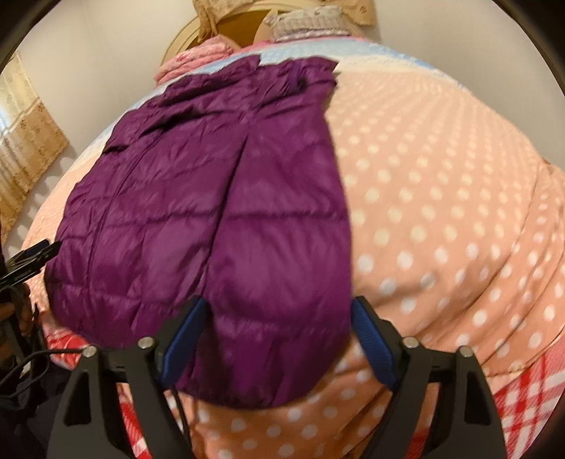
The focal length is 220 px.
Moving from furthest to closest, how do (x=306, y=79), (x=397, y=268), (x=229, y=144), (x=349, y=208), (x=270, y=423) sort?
1. (x=306, y=79)
2. (x=229, y=144)
3. (x=349, y=208)
4. (x=397, y=268)
5. (x=270, y=423)

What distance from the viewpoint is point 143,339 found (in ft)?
0.222

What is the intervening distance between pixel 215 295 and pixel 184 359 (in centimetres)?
4.5

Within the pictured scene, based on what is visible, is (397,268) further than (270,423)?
Yes

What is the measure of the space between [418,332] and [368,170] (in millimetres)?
116

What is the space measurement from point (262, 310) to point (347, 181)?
0.344 ft

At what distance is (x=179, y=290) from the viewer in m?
0.125

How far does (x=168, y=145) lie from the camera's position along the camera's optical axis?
0.223 metres

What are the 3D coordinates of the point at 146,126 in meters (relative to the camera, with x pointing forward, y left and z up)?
(0.264, 0.202, 0.176)

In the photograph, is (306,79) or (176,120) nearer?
(306,79)

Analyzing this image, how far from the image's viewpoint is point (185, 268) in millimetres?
129

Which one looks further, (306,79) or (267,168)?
(306,79)

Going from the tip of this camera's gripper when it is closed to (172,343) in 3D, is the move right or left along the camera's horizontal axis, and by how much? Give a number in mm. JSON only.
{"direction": "left", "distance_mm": 41}

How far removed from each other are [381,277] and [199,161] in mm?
176

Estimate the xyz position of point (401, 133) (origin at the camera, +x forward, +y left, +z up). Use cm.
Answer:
(15.9, -11.4, 9.7)

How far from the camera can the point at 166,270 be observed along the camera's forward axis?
0.432ft

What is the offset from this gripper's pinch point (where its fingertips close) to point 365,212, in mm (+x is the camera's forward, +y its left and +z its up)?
(3, -56, 54)

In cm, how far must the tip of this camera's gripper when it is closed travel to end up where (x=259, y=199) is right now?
6.4

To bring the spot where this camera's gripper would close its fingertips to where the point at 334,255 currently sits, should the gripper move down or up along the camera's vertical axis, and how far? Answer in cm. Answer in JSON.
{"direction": "up", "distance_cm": 2.8}

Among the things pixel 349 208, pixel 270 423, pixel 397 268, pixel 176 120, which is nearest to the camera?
pixel 270 423

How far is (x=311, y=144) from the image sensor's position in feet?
0.533

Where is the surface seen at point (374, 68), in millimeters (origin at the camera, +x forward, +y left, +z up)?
(279, -178, 313)

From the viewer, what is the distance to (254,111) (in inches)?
8.55

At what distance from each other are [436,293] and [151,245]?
0.192 m

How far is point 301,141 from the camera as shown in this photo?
6.55 inches

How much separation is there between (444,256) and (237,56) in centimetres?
124.7

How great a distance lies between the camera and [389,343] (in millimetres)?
69
